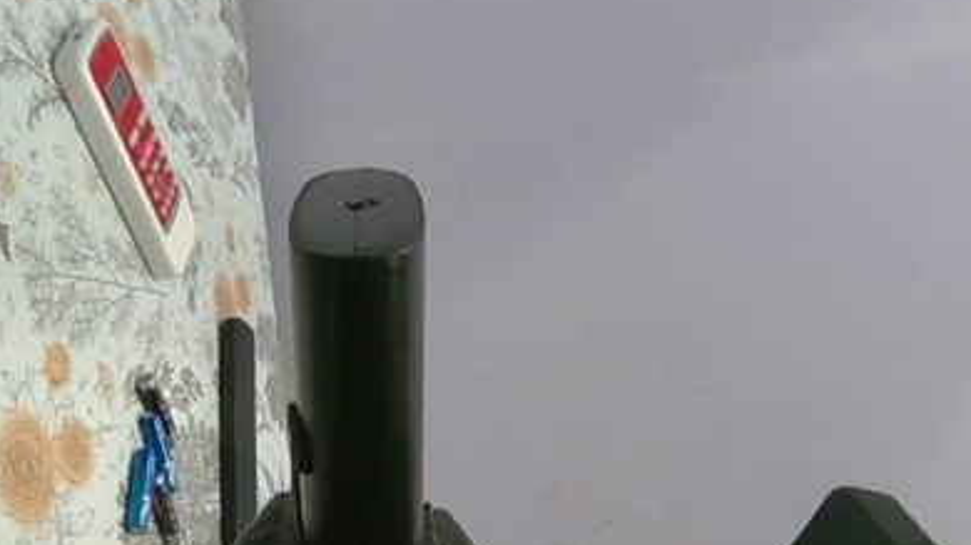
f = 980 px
Input: Let me know the depth of the slim black bar at 357,227. Write numbers in words.
Output: Four inches.
Input: real length of the white remote? Write numbers in words.
Output: Five inches.
Input: What is the distance between the white remote at 103,95 and the slim black bar at 357,227, measured point to point? Write numbers in words.
Output: Sixteen inches.
Input: I want to know how far the white remote is from the camera. Write numbers in words.
Output: Eighteen inches.
